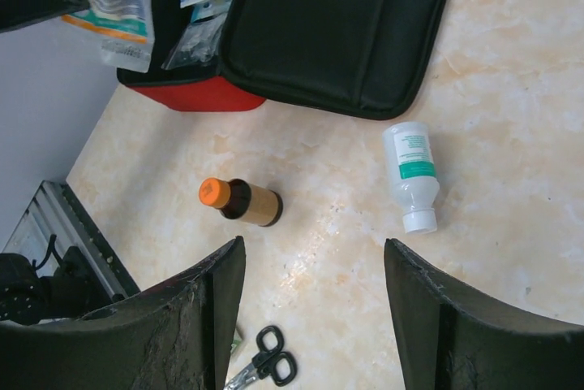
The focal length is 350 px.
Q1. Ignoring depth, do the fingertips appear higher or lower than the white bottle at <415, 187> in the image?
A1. The fingertips are lower in the image.

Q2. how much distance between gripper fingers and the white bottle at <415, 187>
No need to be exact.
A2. The distance separating the white bottle at <415, 187> from the fingertips is 18 cm.

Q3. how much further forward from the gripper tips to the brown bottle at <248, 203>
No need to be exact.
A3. The remaining forward travel before the fingers are even with the brown bottle at <248, 203> is 15 cm.

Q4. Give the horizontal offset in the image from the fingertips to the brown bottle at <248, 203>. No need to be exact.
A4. For the fingers to line up with the brown bottle at <248, 203>, the hand should shift 7 cm left.

